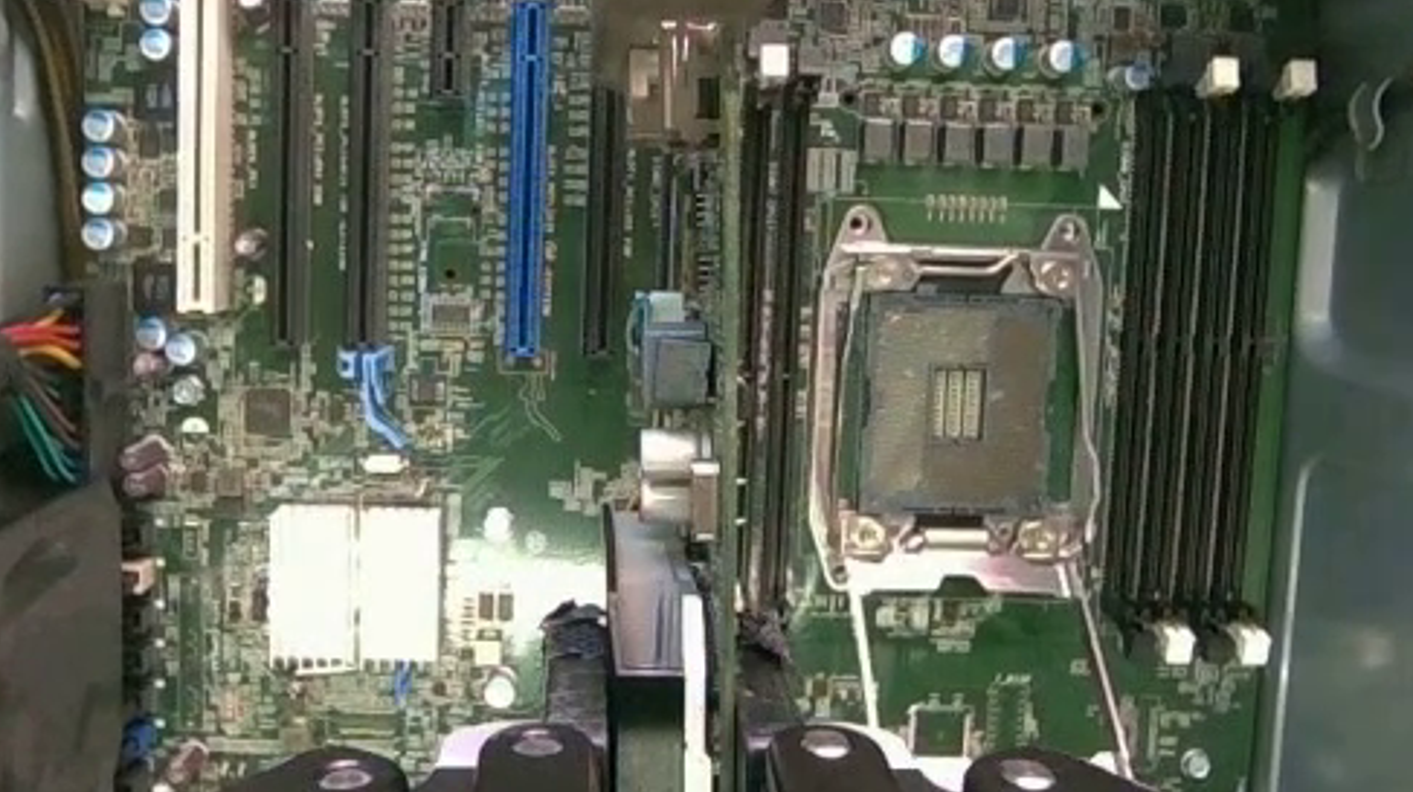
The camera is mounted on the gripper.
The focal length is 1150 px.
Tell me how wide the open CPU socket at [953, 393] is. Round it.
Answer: My estimate is 8 centimetres.
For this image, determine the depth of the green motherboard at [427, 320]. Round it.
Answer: 30 centimetres, roughly.
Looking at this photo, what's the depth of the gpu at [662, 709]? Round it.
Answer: 13 centimetres or so.
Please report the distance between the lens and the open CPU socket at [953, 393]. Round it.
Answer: Approximately 30 centimetres.
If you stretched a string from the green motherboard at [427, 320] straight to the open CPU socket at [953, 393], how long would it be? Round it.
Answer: It's about 14 centimetres.
